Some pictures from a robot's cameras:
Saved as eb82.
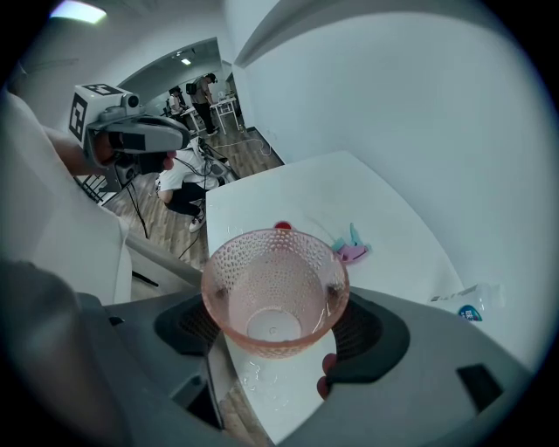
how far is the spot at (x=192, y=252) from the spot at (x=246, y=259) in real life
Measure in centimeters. Approximately 140 cm.
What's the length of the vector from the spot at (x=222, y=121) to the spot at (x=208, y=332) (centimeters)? It comes to 410 cm.
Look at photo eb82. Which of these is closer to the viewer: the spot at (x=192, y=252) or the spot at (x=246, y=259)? Closer: the spot at (x=246, y=259)
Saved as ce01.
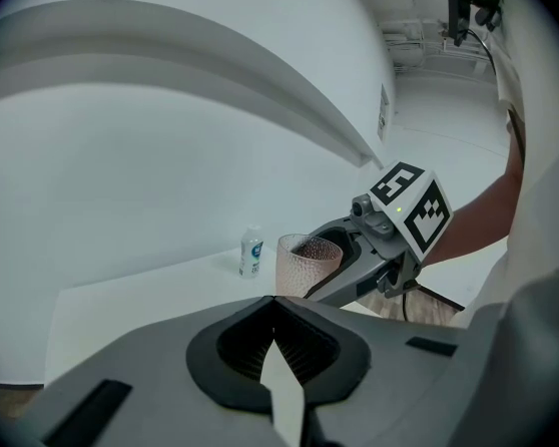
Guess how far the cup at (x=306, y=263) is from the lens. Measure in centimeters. Roughly 15 cm from the viewpoint.
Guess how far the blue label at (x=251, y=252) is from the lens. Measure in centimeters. Maybe 44 cm.
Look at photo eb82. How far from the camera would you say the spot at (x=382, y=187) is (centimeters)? 37 cm.
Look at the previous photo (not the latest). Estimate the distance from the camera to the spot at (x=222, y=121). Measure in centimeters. Roughly 282 cm.
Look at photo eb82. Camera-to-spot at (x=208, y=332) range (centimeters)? 6 cm or so.
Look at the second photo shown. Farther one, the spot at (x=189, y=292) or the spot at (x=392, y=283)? The spot at (x=189, y=292), by depth.
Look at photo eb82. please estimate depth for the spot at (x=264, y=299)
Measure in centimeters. Depth: 10 cm.
